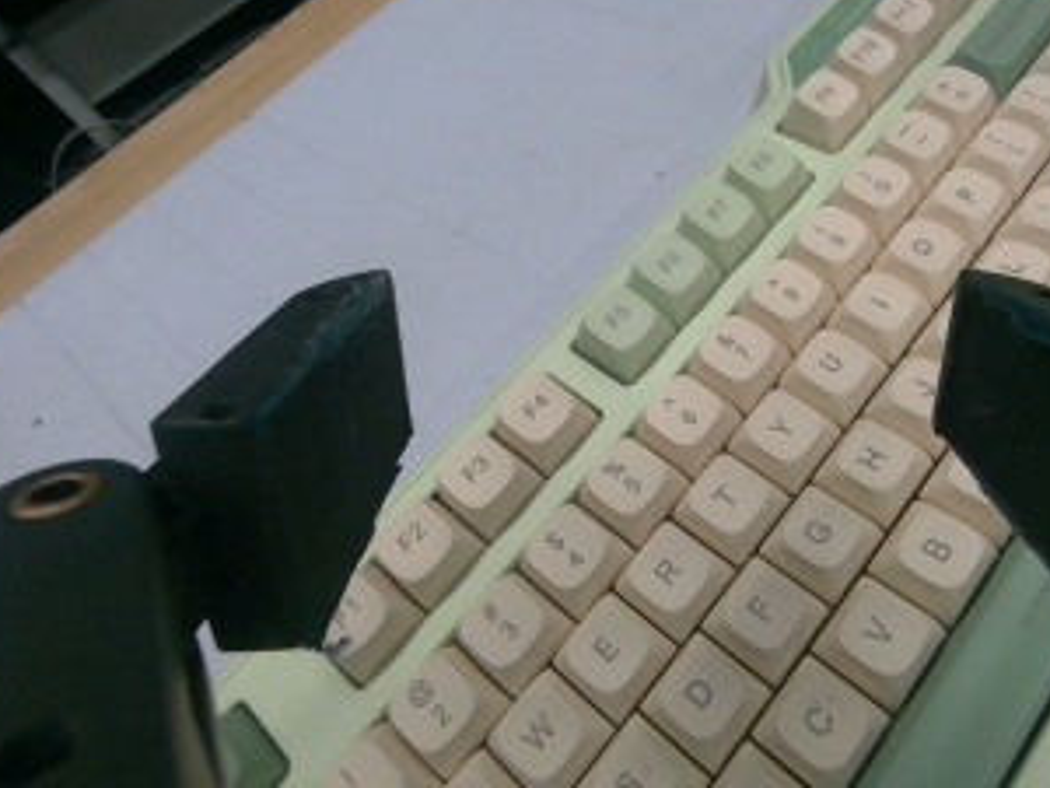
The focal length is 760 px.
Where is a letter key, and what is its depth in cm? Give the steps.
Pixel: (733, 502)
Edges: (703, 541), (754, 474)
Size in pixels = sqrt((754 - 703)^2 + (541 - 474)^2) = 84 px
Real size ≈ 1.7 cm
Depth = focal length * real size / size in pixels = 760 * 1.7 / 84 = 15.4 cm
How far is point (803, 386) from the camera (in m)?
0.164
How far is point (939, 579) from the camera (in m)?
0.137
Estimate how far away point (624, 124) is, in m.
0.275
